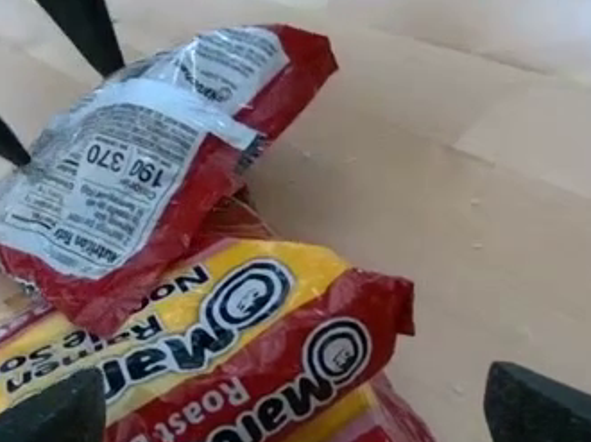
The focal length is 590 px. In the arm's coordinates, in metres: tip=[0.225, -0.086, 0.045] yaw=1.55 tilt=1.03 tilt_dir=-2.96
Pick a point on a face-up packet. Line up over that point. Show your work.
Face-up packet: at (188, 382)
Where the gripper would land: (299, 404)
Gap right in the picture ≈ -0.021 m
Gap up in the picture ≈ 0.006 m
Picture right, in the arm's axes = (cos(yaw), sin(yaw)) = (cos(1.55), sin(1.55)) = (0.021, 1.000)
Picture up, in the arm's axes = (-sin(yaw), cos(yaw)) = (-1.000, 0.021)
Move = gap right · picture right + gap up · picture up = -0.021 · (0.021, 1.000) + 0.006 · (-1.000, 0.021) = (-0.006, -0.021) m
New position = tip + move = (0.225, -0.086) + (-0.006, -0.021) = (0.219, -0.107) m
Distance to move = √((-0.006)² + (-0.021)²) = 0.022 m
Already lined up (within 0.02 m)? 0.022 ≥ 0.02, so no
